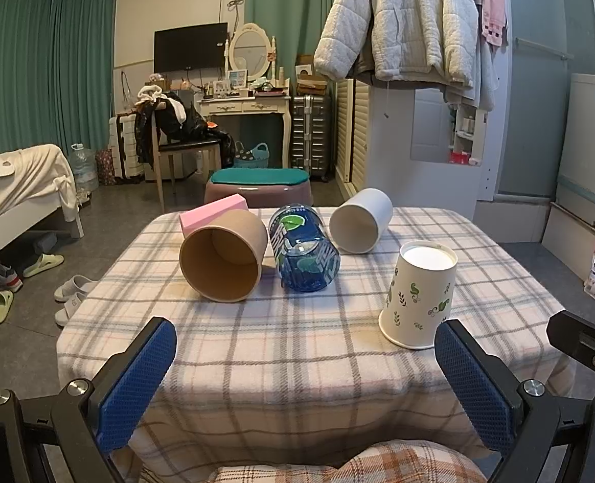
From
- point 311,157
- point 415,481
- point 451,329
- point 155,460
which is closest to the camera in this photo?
point 451,329

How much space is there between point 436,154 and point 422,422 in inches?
59.42

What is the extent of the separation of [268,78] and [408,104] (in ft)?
5.583

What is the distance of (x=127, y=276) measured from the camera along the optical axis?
36.8 centimetres

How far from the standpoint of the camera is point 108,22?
2.269 metres

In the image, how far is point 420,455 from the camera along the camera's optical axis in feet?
0.699

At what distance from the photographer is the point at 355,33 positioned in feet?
3.103

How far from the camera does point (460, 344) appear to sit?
0.291 feet

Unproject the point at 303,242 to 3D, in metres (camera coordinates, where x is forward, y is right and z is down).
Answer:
(0.327, 0.007, 0.001)

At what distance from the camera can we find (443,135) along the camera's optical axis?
1.501 meters

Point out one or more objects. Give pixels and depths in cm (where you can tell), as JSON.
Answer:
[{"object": "blue water bottle", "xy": [305, 255]}, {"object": "brown paper cup", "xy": [225, 256], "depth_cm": 39.3}, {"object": "pink block", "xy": [213, 213]}, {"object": "white cup", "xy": [361, 221], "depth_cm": 40.9}, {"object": "table", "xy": [296, 357], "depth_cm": 26.2}]

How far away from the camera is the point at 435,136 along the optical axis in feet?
4.849

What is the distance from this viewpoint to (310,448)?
0.880 ft

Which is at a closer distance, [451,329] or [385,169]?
[451,329]

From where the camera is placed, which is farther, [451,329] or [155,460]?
[155,460]

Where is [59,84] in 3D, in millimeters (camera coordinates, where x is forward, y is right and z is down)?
(2543, -2804, -1794)

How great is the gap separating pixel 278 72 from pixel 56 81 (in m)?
2.671

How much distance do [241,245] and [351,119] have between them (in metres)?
1.839
